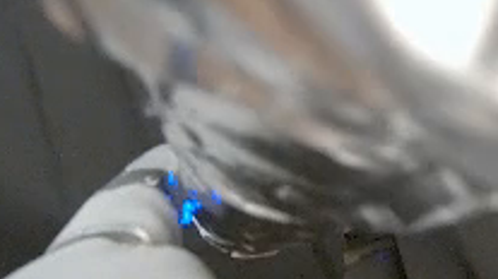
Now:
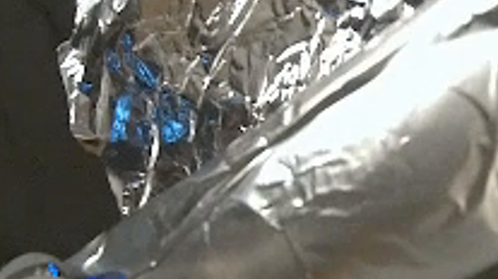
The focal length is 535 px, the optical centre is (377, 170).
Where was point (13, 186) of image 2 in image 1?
[36, 148]
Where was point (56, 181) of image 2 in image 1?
[79, 149]
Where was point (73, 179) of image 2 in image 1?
[96, 148]
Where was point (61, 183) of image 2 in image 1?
[84, 151]
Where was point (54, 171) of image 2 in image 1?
[78, 139]
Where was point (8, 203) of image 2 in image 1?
[30, 164]
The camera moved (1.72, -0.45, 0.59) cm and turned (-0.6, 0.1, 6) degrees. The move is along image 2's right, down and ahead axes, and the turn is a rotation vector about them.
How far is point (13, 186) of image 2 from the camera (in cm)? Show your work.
Match in image 1: (36, 148)
Lens distortion: small
Without the rotation = (36, 148) rotated by (0.6, -0.1, -6) degrees = (34, 178)
Disparity in x = 34 - 13 = 21 px
Pixels from centre = 34 - 377 = -343 px
Depth = (focal length · move right - pixels from centre · move ahead) / disparity = (535 · 1.72 - (-343) · 0.59) / 21 = (920.2 - (-202.37)) / 21 = 1122.57 / 21 = 53.5 cm
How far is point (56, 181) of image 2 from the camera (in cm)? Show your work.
Match in image 1: (79, 149)
Lens distortion: small
Without the rotation = (79, 149) rotated by (0.6, -0.1, -6) degrees = (77, 175)
Disparity in x = 77 - 56 = 21 px
Pixels from centre = 77 - 377 = -300 px
Depth = (focal length · move right - pixels from centre · move ahead) / disparity = (535 · 1.72 - (-300) · 0.59) / 21 = (920.2 - (-177)) / 21 = 1097.2 / 21 = 52.2 cm
